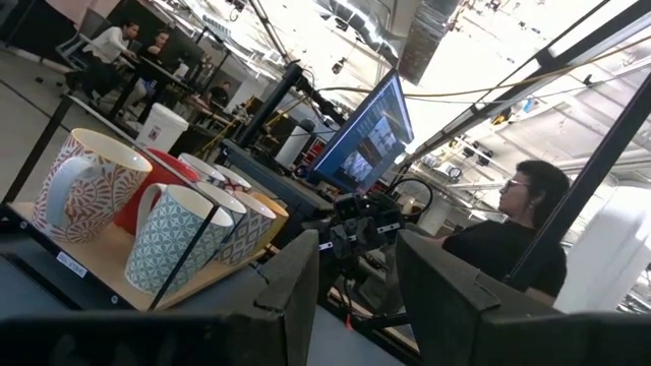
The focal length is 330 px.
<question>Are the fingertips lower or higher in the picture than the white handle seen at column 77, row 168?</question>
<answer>lower</answer>
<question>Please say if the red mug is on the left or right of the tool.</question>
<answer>left</answer>
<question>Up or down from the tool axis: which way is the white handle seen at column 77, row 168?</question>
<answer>down</answer>
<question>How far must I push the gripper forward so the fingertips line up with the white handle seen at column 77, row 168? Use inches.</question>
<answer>approx. 8.3 inches</answer>
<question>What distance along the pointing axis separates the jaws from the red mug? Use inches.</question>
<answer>approx. 11.7 inches</answer>
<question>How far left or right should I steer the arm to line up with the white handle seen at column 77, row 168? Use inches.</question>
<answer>10.1 inches left</answer>
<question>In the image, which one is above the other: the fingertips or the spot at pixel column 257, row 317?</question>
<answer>the fingertips</answer>
